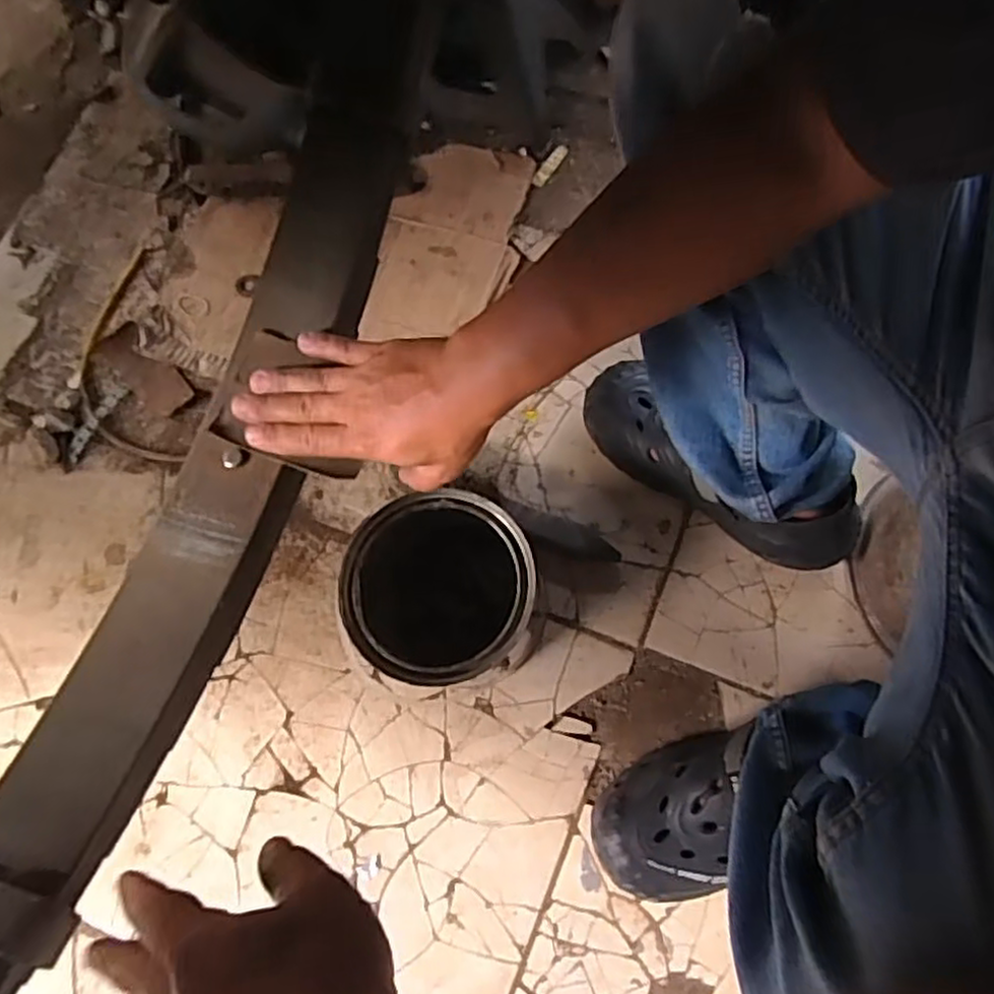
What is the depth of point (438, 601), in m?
0.548
